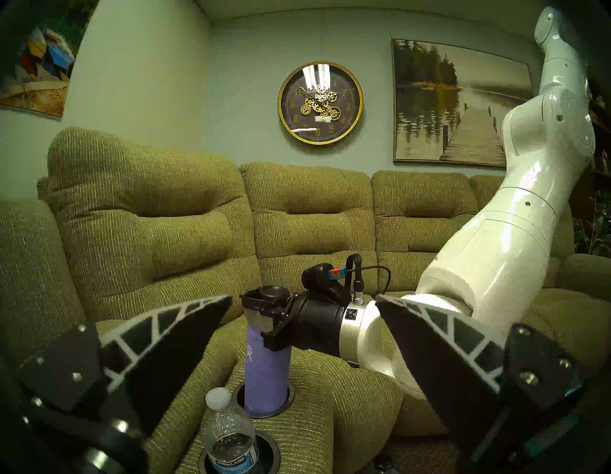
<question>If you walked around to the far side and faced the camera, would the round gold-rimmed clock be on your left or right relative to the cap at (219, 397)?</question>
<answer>Left</answer>
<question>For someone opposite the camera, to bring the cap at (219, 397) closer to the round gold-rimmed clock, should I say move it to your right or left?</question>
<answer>Left</answer>
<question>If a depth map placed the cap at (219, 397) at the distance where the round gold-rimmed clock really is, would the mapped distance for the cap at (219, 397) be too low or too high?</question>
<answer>Too high</answer>
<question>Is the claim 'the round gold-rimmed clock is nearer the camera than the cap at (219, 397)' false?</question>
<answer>Yes</answer>
